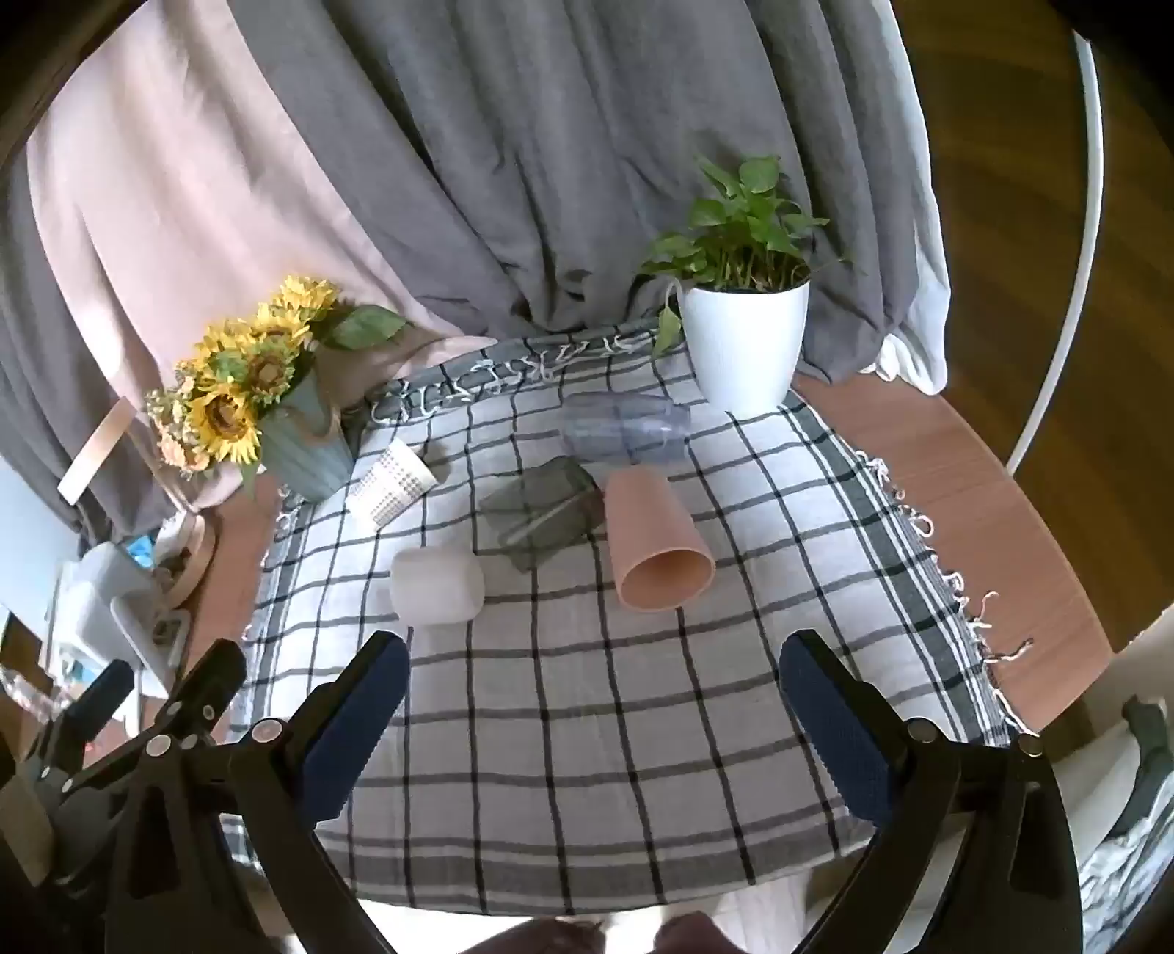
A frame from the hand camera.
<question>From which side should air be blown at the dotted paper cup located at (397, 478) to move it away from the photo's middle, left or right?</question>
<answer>Right</answer>
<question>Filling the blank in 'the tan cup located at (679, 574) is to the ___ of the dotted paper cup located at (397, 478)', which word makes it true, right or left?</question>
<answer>Right</answer>
